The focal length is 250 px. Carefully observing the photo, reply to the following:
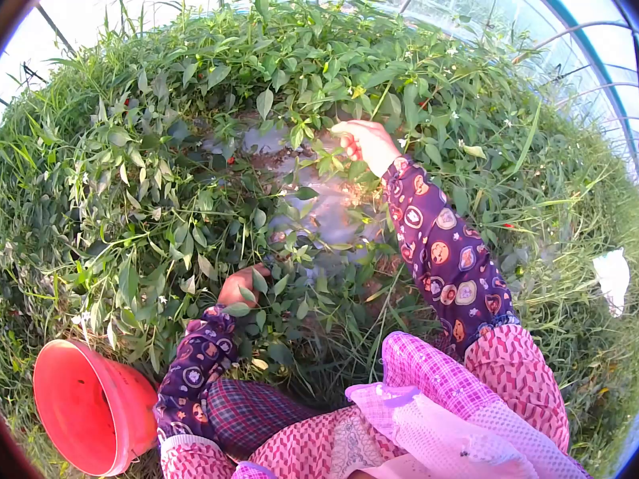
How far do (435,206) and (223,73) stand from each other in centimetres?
48.4

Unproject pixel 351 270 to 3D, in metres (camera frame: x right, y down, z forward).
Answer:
(0.077, 0.075, 0.585)

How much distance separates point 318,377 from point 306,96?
726mm

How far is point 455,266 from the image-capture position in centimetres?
30.1

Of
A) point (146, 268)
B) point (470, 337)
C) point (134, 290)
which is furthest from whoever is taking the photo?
point (146, 268)

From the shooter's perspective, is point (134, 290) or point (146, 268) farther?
point (146, 268)

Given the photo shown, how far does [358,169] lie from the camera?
51.0cm

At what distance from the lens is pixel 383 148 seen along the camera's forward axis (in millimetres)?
374

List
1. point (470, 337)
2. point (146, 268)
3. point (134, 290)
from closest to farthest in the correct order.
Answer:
point (470, 337)
point (134, 290)
point (146, 268)

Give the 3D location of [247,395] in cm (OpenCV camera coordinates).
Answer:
(-10.6, 22.5, 29.0)

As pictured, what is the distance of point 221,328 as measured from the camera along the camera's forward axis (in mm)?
408

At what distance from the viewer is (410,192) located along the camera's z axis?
0.360 m

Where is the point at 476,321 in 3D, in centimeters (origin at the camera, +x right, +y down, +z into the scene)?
(17.9, 9.5, 22.9)

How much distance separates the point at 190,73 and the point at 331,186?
506 mm

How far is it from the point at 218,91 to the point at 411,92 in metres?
0.629

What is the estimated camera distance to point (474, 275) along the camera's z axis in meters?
0.277

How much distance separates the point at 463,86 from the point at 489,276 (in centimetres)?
45.2

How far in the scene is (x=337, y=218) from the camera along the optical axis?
2.291 feet

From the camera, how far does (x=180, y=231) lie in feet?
1.366

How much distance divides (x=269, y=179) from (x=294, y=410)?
62.2 centimetres

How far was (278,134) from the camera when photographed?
789 millimetres

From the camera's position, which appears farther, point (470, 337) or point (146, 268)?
point (146, 268)
